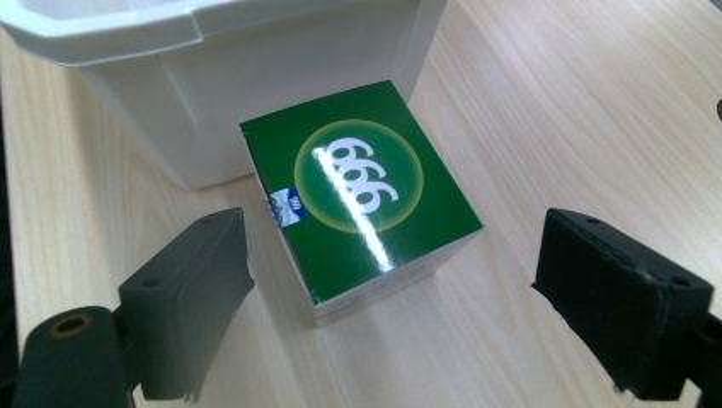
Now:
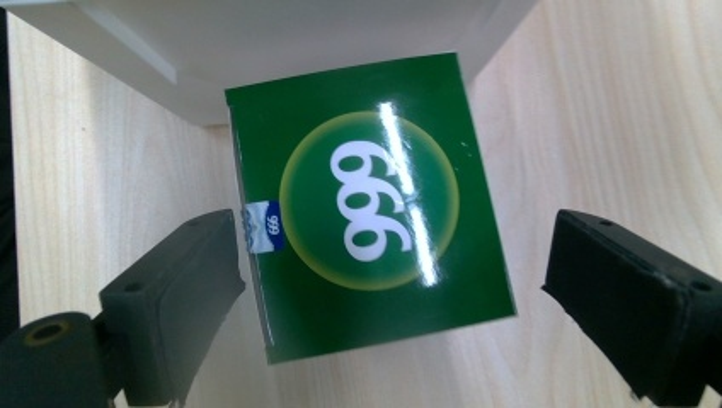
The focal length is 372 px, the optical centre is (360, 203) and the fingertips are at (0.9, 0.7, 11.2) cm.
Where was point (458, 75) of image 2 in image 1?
[397, 93]
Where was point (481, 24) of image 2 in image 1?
[399, 64]
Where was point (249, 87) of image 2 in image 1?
[258, 118]
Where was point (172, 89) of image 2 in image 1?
[189, 141]
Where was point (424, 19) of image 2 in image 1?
[367, 64]
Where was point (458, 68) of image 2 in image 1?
[396, 89]
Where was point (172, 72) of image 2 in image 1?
[195, 122]
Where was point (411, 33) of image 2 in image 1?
[360, 76]
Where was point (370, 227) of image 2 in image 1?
[366, 190]
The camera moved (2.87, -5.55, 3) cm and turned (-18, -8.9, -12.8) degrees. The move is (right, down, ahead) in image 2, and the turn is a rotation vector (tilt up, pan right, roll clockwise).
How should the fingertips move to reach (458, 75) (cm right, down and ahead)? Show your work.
Match in image 1: (397, 93)
Lens distortion: small
Without the rotation = (397, 93) rotated by (18, 8.9, 12.8) degrees = (511, -37)
Parallax in y = -37 - 75 = -112 px
Pixels from centre = -37 - 203 = -240 px
Depth = (focal length * move down - pixels from centre * move ahead) / parallax = (372 * (-5.55) - (-240) * 3) / (-112) = (-2064.6 - (-720)) / (-112) = -1344.6 / (-112) = 12.0 cm
Right of the camera = (x - centre x) * depth / focal length = (458 - 360) * 12.0 / 372 = 3.2 cm
Down from the camera = (y - centre y) * depth / focal length = (75 - 203) * 12.0 / 372 = -4.1 cm
From the fingertips = (right, down, depth) - fingertips = (3.2, -4.1, 12.0) - (0.9, 0.7, 11.2) = (2.3, -4.8, 0.8) cm
Is that point where the fingertips would close? no
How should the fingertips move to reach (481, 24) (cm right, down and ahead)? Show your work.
Match in image 1: (399, 64)
Lens distortion: small
Without the rotation = (399, 64) rotated by (18, 8.9, 12.8) degrees = (525, -78)
Parallax in y = -78 - 24 = -102 px
Pixels from centre = -78 - 203 = -281 px
Depth = (focal length * move down - pixels from centre * move ahead) / parallax = (372 * (-5.55) - (-281) * 3) / (-102) = (-2064.6 - (-843)) / (-102) = -1221.6 / (-102) = 12.0 cm
Right of the camera = (x - centre x) * depth / focal length = (481 - 360) * 12.0 / 372 = 3.9 cm
Down from the camera = (y - centre y) * depth / focal length = (24 - 203) * 12.0 / 372 = -5.8 cm
From the fingertips = (right, down, depth) - fingertips = (3.9, -5.8, 12.0) - (0.9, 0.7, 11.2) = (3.0, -6.5, 0.8) cm
Is that point where the fingertips would close? no
